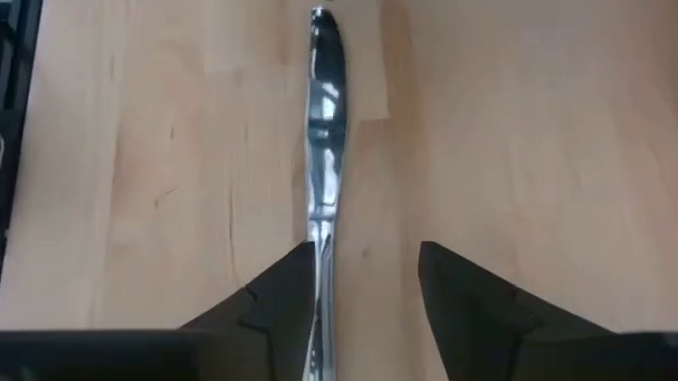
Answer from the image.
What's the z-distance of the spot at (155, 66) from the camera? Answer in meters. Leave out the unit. 0.191
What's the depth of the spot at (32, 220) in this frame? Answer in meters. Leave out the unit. 0.177
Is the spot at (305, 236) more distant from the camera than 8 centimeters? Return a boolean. True
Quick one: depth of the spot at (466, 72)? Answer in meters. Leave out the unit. 0.168
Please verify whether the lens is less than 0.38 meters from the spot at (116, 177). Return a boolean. True
